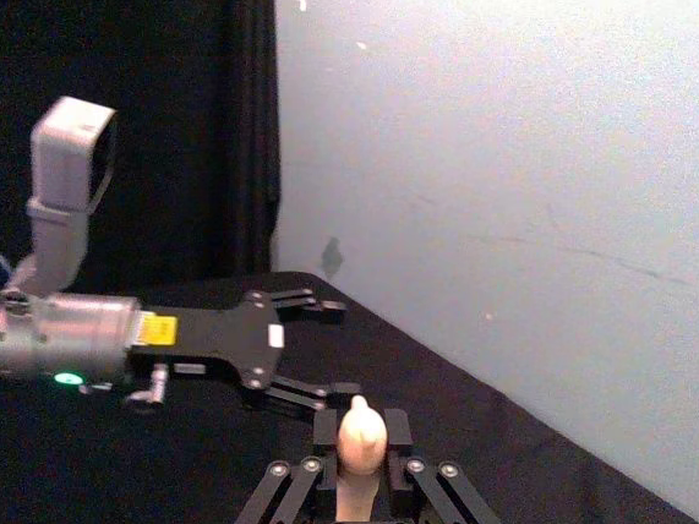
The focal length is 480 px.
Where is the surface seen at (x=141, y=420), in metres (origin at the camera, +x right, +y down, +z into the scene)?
(-0.191, 0.146, 0.433)

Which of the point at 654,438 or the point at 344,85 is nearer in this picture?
the point at 654,438

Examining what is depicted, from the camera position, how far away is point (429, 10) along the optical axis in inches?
22.09

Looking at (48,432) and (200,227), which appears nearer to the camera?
(48,432)

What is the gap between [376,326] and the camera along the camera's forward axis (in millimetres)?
668

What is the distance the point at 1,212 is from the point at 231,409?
0.583 metres

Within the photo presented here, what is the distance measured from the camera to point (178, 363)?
302mm

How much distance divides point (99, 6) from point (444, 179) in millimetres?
620

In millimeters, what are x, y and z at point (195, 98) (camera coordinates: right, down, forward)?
(-278, -295, 866)

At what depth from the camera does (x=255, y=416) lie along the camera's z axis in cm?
45.3

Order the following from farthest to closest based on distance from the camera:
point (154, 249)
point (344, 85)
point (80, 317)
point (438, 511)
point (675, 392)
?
point (154, 249) > point (344, 85) > point (675, 392) > point (80, 317) > point (438, 511)

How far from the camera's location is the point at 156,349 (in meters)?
0.298

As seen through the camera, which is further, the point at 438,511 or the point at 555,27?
the point at 555,27

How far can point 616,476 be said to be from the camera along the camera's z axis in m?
0.408

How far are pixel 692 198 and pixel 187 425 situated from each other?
0.453m

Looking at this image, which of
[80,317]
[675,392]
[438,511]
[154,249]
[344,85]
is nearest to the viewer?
[438,511]

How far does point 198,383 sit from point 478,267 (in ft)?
1.078

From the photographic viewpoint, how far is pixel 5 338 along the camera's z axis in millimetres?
272

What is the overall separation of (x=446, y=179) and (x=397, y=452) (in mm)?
463

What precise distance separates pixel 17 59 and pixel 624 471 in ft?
3.091

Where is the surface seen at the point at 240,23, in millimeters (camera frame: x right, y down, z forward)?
(-192, -419, 847)

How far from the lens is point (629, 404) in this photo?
0.415m

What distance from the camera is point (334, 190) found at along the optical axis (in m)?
0.776
